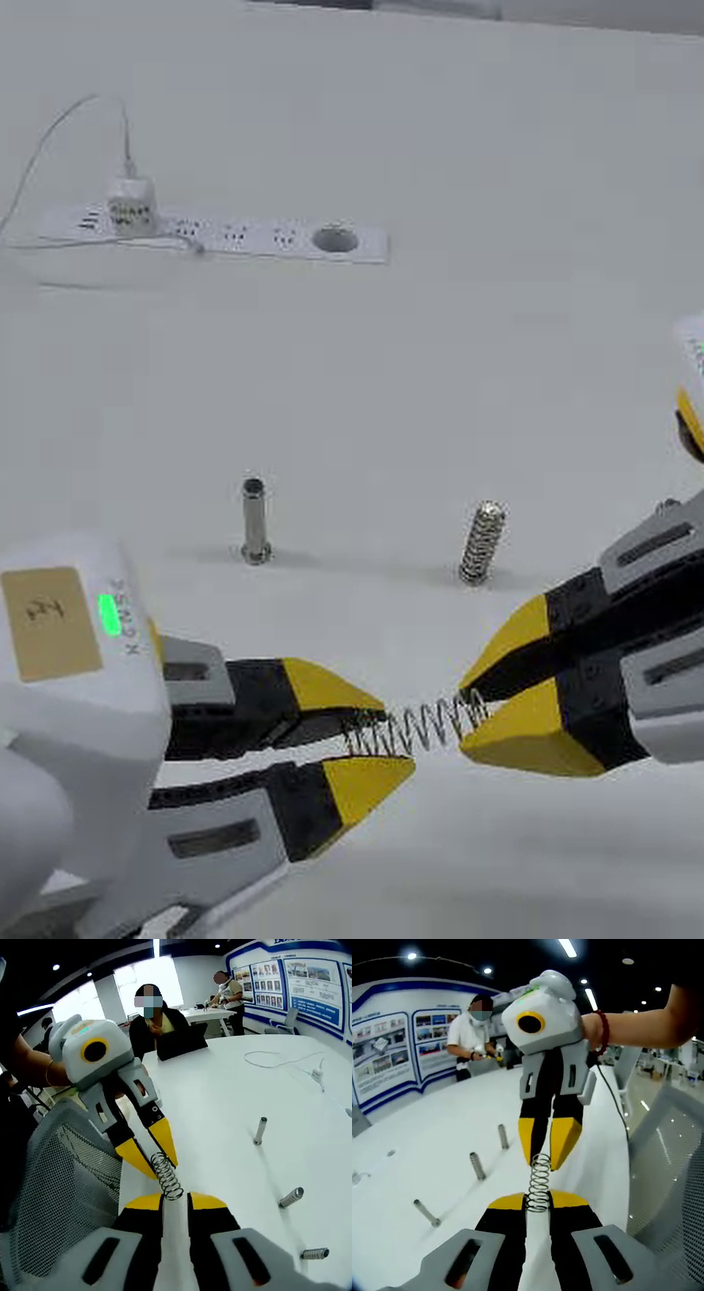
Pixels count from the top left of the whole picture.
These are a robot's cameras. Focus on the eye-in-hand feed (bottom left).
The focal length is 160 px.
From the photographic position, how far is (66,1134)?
24.0cm

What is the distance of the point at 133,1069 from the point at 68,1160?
8.70 inches

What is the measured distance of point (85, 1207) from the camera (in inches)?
8.71

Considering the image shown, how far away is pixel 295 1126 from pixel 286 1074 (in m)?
0.23

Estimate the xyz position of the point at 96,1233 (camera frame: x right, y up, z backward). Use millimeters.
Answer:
(-34, -50, -45)

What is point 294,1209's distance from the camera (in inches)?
5.67

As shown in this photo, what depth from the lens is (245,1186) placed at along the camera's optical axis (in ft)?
0.65

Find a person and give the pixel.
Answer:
[155, 1020]

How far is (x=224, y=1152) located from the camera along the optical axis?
0.25 m

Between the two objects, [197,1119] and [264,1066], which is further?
[264,1066]

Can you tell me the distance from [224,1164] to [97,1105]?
207 millimetres

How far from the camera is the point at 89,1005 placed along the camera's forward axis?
3342mm

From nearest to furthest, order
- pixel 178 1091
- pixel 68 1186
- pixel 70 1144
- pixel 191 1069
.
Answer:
pixel 68 1186 → pixel 70 1144 → pixel 178 1091 → pixel 191 1069

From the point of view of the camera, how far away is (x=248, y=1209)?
170mm

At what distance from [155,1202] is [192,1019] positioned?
7.516 ft

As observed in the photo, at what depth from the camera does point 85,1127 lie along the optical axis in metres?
0.26

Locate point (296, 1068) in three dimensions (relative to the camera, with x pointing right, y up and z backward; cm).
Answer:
(42.9, 17.1, -40.8)

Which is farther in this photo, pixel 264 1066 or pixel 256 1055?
pixel 256 1055
